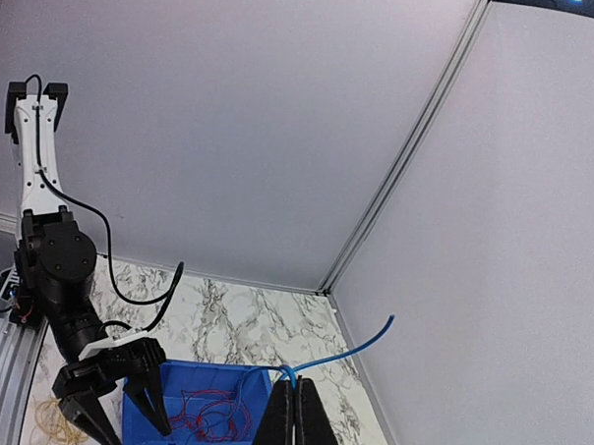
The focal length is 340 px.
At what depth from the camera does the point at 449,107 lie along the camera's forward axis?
73.5cm

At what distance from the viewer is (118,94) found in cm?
59.8

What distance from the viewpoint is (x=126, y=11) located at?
509 millimetres

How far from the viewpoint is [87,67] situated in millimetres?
546

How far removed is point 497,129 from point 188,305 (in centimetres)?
77.7

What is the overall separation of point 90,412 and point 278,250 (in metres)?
0.725

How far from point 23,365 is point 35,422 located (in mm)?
113

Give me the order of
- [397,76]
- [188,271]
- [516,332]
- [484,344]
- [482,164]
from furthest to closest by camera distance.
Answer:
[188,271], [397,76], [482,164], [484,344], [516,332]

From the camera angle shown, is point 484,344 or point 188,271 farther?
point 188,271

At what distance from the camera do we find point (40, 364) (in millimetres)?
440

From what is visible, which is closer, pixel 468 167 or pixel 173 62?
pixel 173 62

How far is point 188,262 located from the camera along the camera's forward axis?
88.2cm

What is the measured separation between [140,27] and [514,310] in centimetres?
86.6

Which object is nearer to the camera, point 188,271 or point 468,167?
point 468,167

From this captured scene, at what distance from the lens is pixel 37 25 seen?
0.459 m

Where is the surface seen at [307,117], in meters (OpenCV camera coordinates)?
(0.024, -0.236, 0.739)

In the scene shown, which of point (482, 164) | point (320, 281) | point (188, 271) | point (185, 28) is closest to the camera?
point (185, 28)

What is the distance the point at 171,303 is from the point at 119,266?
161 millimetres

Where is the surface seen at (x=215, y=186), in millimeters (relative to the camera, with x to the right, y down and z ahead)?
(-190, -85, 780)

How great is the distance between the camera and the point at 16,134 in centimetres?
36.5

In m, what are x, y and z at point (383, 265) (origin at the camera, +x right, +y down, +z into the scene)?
(0.221, 0.111, 0.850)

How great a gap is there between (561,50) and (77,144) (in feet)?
3.357

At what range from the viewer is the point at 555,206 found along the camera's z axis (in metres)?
0.460
